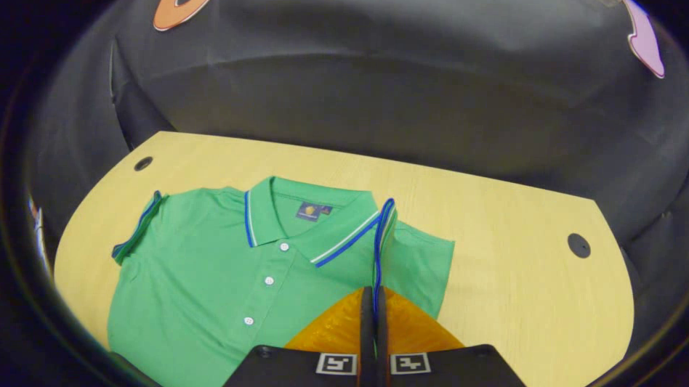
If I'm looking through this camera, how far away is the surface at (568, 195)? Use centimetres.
30.0 centimetres

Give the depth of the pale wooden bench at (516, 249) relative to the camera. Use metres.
0.229 metres

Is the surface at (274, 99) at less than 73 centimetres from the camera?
Yes

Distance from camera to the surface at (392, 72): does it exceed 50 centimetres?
No

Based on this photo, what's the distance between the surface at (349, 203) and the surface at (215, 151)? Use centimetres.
29.8 centimetres

